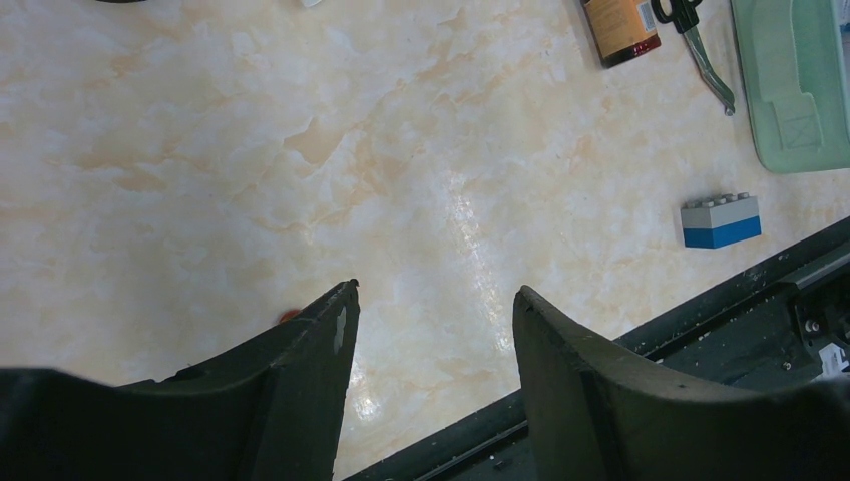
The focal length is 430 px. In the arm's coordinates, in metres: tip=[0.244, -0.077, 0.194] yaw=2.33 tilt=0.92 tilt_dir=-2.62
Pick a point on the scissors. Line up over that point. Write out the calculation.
Scissors: pixel (721, 90)
Spot straight below the gripper: (357, 270)
Error right in the image ≈ 0.360 m
Error up in the image ≈ 0.176 m
Image right, in the arm's axes = (cos(yaw), sin(yaw)) = (cos(2.33), sin(2.33)) = (-0.688, 0.725)
Image up, in the arm's axes = (-sin(yaw), cos(yaw)) = (-0.725, -0.688)
Move = error right × image right + error up × image up = 0.360 × (-0.688, 0.725) + 0.176 × (-0.725, -0.688) = (-0.375, 0.140) m
Goal = tip + move = (0.244, -0.077) + (-0.375, 0.140) = (-0.131, 0.063) m
Length of the move = √((-0.375)² + 0.140²) = 0.400 m
Lined up to begin with (within 0.02 m)? 0.400 ≥ 0.02, so no
